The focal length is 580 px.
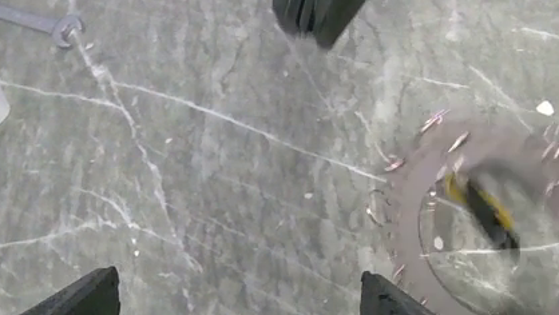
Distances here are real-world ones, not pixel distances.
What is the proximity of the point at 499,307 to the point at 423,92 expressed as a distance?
0.493 feet

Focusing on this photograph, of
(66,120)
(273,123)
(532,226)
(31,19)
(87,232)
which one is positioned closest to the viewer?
(532,226)

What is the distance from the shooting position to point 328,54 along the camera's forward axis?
1.437ft

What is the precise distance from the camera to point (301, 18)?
0.112 metres

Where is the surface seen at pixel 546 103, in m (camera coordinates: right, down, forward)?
(0.166, -0.033, 0.368)

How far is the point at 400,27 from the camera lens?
42.4 cm

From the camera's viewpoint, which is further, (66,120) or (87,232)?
(66,120)

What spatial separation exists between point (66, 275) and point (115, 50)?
0.203 m

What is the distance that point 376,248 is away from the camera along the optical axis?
0.377 metres

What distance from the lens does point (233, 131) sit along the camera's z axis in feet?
1.466

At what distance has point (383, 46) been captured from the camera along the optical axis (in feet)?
1.389

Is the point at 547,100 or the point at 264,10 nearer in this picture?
the point at 547,100

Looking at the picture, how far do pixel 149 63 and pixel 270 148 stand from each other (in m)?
0.147

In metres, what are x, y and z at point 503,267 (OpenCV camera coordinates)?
(0.134, 0.066, 0.345)

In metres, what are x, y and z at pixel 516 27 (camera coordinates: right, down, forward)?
(0.155, -0.085, 0.392)

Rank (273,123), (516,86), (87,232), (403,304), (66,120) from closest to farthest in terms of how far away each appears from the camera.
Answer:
(403,304), (516,86), (273,123), (87,232), (66,120)

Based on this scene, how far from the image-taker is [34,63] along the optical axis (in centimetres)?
55.6

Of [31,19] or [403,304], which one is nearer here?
[403,304]

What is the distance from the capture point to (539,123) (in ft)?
1.201

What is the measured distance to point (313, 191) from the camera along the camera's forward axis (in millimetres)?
406

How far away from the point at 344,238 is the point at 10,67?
384mm

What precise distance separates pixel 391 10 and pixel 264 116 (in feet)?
0.392

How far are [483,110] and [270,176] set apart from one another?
0.495 ft
